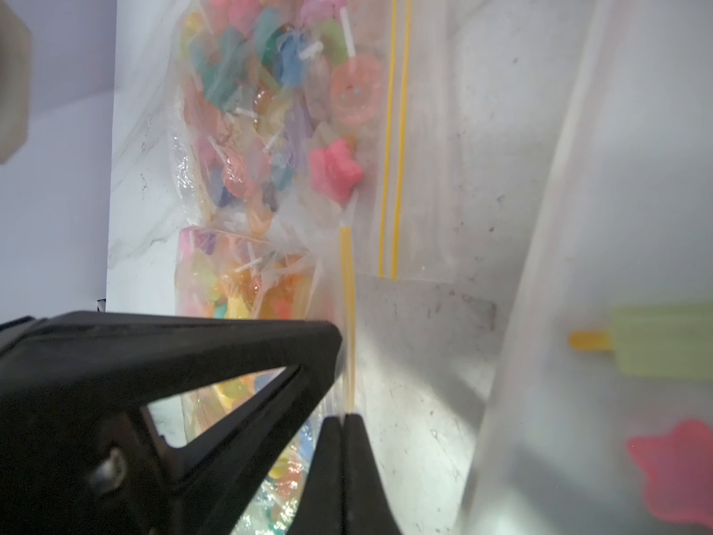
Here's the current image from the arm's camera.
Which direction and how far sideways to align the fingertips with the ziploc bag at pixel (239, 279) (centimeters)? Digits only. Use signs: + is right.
-6
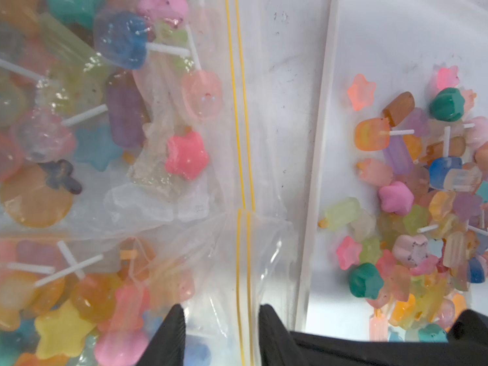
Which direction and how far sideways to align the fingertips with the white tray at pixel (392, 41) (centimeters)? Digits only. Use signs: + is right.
12
